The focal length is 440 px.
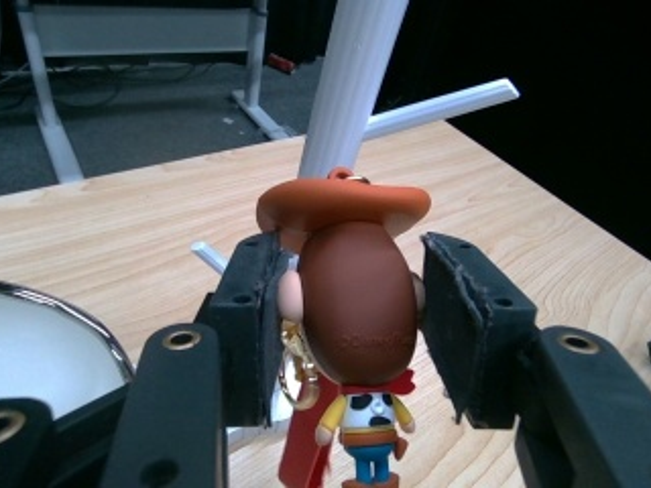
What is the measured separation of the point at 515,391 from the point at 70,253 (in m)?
0.336

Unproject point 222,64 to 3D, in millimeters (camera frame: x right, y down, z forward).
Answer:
(-512, -895, 2173)

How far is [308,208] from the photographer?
96 mm

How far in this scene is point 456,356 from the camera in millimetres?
84

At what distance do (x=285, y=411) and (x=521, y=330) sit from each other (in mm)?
211

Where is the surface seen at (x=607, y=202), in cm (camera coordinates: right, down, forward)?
(60.1, -8.9, 96.0)

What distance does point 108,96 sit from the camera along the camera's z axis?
5.772 feet

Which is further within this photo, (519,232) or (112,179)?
(519,232)

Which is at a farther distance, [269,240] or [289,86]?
[289,86]

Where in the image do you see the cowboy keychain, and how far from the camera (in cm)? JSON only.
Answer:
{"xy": [352, 306], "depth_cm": 9.0}

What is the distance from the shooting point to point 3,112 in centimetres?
155.3

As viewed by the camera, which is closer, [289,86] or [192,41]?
[192,41]

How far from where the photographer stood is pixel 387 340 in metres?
0.089

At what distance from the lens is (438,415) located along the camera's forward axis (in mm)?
294

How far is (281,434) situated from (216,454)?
9.15 inches

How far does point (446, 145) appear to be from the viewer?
1.883 ft

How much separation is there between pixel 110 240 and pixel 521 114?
1.010 meters

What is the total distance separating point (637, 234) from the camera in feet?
3.057
